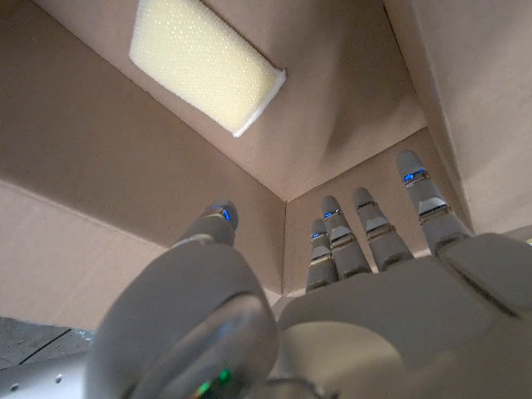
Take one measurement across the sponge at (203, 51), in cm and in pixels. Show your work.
Actual size ≈ 7.7 cm
Endpoints: (172, 92), (226, 22)
Size in the image = √((226 - 172)² + (92 - 22)²) = 88 px
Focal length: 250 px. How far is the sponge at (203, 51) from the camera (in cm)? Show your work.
Depth = focal length · actual size / size in the image = 250 · 7.7 / 88 = 21.9 cm
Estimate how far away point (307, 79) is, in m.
0.226
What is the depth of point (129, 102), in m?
0.217
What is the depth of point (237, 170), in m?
0.306
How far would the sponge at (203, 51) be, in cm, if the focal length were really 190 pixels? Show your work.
Depth = focal length · actual size / size in the image = 190 · 7.7 / 88 = 16.6 cm
